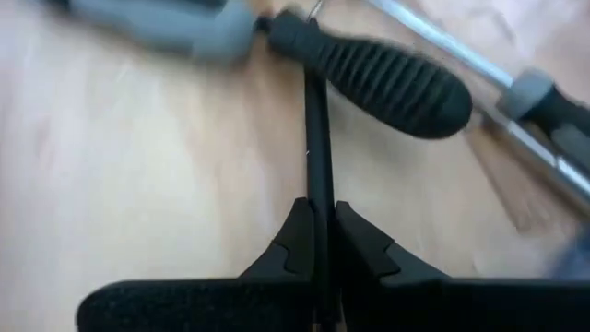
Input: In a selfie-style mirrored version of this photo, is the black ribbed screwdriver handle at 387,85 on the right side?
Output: no
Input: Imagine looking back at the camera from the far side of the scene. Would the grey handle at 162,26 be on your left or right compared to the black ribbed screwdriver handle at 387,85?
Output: right
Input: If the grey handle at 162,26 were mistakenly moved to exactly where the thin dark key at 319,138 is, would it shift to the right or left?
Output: right
